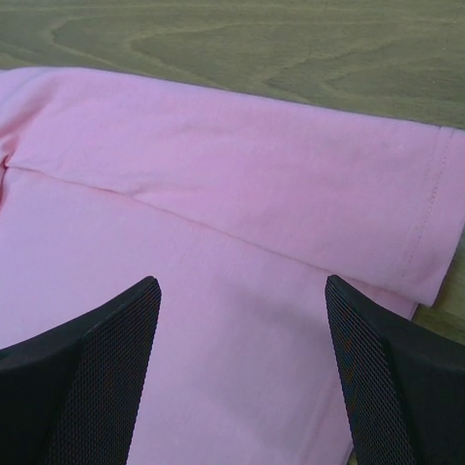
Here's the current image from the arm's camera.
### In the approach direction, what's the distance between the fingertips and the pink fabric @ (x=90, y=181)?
14.0 centimeters

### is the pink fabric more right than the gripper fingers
no

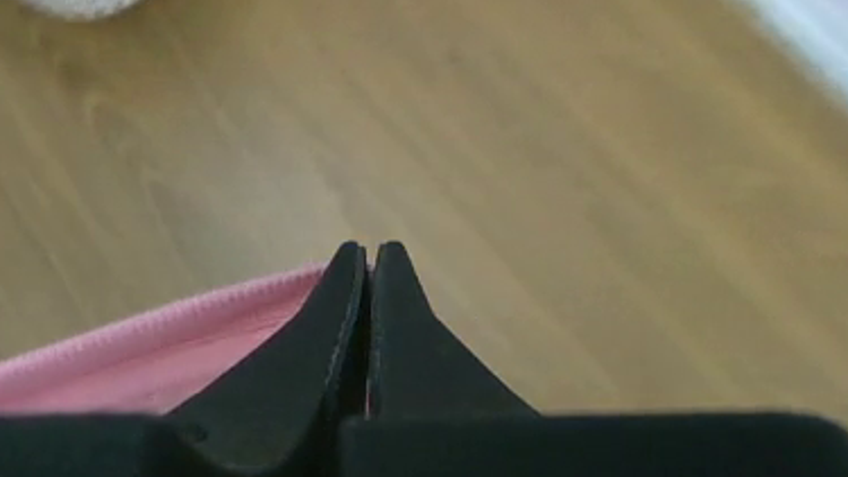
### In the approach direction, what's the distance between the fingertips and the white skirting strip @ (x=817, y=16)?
28.4 centimeters

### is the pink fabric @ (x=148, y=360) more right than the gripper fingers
no

